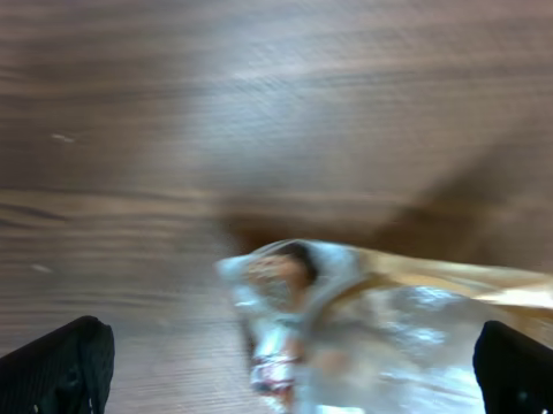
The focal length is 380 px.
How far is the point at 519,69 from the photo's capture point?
20.9 centimetres

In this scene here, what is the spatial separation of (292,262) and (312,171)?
0.164ft

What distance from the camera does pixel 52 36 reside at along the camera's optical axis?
0.512 feet

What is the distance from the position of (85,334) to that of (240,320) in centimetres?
12.8

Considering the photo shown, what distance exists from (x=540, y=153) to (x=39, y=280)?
0.290m

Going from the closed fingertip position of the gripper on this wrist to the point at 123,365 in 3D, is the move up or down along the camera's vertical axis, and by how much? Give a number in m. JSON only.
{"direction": "down", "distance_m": 0.051}

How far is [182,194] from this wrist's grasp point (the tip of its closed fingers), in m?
0.109

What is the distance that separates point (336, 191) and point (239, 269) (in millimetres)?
67

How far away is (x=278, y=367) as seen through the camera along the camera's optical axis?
0.214 m

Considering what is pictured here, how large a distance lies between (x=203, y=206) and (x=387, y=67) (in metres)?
0.118

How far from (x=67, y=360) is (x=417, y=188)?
18.9 centimetres

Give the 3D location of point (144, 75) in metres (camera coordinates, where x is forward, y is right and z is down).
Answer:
(0.167, -0.058, -0.059)

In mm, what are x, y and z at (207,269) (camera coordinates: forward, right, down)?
(198, -36, 33)

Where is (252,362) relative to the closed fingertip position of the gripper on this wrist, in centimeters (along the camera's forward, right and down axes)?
(12.4, -1.6, 5.8)

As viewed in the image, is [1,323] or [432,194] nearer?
[1,323]

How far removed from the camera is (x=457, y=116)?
0.682 ft

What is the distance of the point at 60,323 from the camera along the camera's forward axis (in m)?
0.188

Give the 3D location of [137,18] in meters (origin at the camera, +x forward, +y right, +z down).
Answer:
(0.161, -0.059, -0.081)

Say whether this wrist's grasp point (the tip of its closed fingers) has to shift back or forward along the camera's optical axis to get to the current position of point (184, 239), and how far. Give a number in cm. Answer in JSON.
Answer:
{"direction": "forward", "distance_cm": 9.6}

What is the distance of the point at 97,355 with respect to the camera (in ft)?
0.306

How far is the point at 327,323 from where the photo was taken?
210 millimetres

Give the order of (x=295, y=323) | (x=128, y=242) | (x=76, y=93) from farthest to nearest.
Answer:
(x=295, y=323) > (x=128, y=242) > (x=76, y=93)

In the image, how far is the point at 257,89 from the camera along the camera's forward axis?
7.08 inches

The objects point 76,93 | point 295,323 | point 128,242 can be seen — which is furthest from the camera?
point 295,323

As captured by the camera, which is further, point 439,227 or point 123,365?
point 439,227

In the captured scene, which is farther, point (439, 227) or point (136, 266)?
point (439, 227)

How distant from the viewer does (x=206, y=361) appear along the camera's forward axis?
212 millimetres
